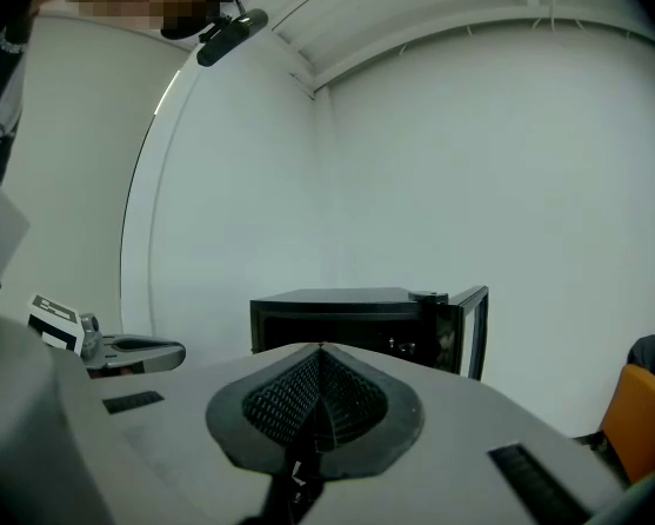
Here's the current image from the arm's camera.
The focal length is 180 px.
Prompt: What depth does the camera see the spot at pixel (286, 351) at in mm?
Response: 100 millimeters.

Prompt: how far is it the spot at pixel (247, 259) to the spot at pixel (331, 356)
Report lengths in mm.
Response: 731 millimeters.

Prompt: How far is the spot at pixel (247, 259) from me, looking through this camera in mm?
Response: 736 millimeters.

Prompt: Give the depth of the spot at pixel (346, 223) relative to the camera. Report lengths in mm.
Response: 1076 millimeters.

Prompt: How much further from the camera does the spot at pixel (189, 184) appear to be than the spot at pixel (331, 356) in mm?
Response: 437 millimeters.

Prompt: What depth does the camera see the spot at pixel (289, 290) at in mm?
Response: 919 millimeters.

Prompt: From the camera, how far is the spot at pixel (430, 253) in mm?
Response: 831 millimeters.

